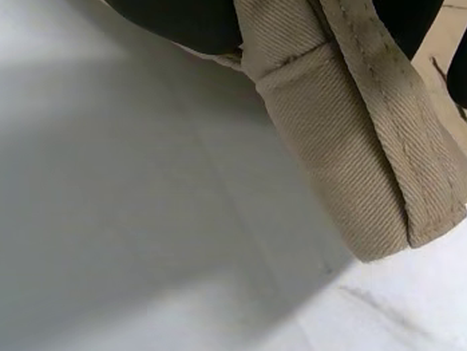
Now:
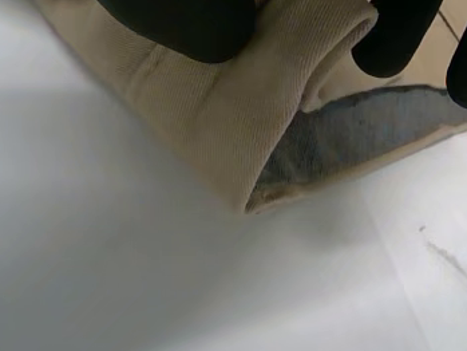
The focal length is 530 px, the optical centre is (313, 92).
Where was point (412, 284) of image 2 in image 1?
[326, 343]
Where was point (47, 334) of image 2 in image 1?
out of view
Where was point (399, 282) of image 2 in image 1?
[311, 345]
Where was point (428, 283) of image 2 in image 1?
[343, 335]
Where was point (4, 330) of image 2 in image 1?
out of view
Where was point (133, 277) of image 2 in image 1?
out of view
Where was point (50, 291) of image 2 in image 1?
out of view
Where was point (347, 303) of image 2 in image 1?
out of view
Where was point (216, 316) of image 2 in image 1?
out of view
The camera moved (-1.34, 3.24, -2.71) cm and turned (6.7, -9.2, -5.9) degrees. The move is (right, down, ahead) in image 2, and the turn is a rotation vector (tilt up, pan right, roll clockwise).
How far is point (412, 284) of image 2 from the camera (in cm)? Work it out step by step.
Same point in image 1: (326, 343)
Lens distortion: small
Corrected for the turn = (326, 343) rotated by (-6.7, 9.2, 5.9) degrees = (384, 432)
Parallax in y = 432 − 284 = 148 px
Pixels from centre = 432 − 92 = 340 px
Depth = (focal length × move down − pixels from centre × move ahead) ÷ parallax = (530 × 3.24 − 340 × (-2.71)) ÷ 148 = (1717.2 − (-921.4)) ÷ 148 = 2638.6 ÷ 148 = 17.8 cm
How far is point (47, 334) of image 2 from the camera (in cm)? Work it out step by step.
Same point in image 1: out of view, so can't triangulate
Depth ≈ 11.1 cm
